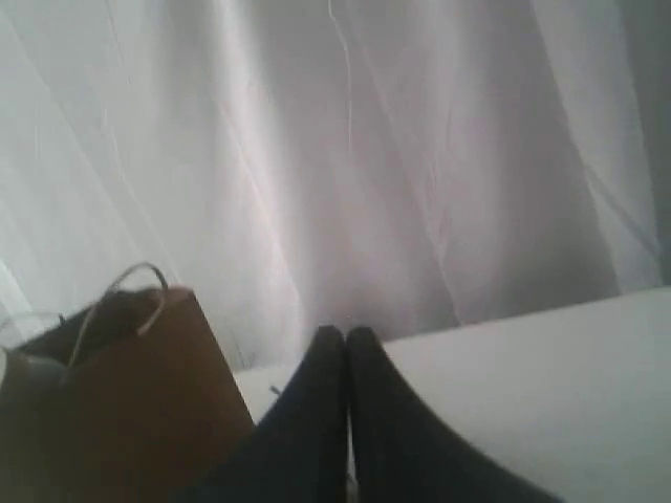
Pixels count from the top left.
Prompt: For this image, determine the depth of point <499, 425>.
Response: About 0.570 meters.

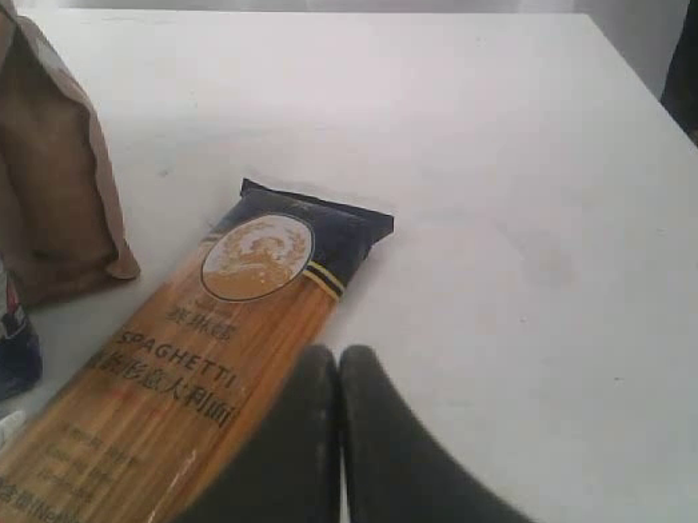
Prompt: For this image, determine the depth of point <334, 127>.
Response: About 0.510 meters.

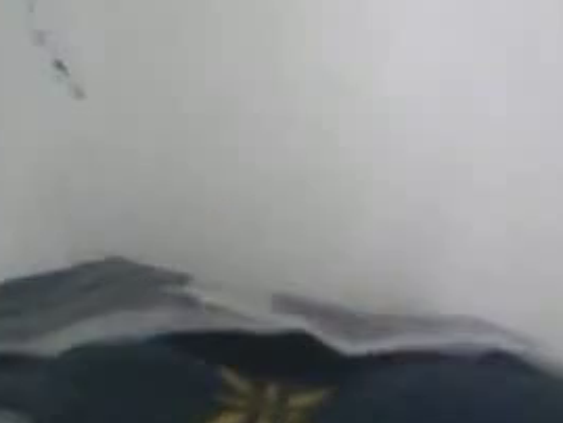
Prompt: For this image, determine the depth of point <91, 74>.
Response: About 0.147 meters.

